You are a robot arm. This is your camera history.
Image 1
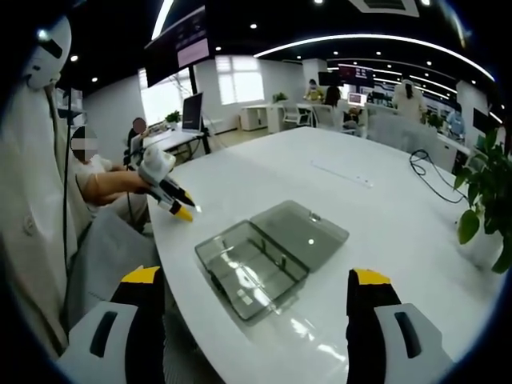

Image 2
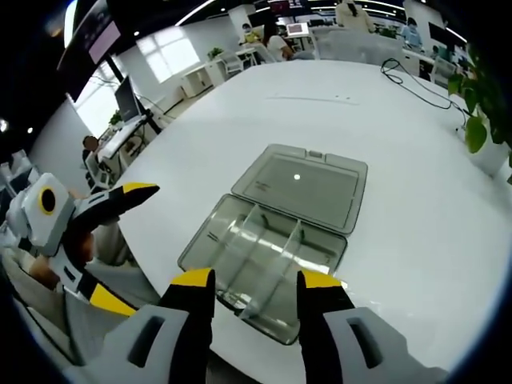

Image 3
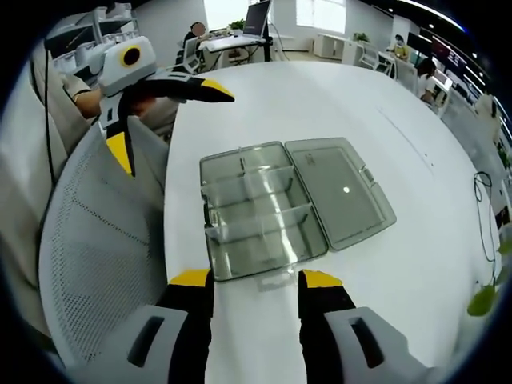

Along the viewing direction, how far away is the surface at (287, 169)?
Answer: It's about 195 mm away.
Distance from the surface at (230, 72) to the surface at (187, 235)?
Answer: Estimated: 638 mm.
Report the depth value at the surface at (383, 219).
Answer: 174 mm or so.
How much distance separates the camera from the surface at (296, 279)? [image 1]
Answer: 248 mm, roughly.
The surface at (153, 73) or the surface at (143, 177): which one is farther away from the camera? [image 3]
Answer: The surface at (143, 177) is more distant.
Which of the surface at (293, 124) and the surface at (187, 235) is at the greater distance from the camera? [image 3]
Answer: The surface at (293, 124) is more distant.
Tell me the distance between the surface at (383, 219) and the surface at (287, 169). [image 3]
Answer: I'd say 144 mm.
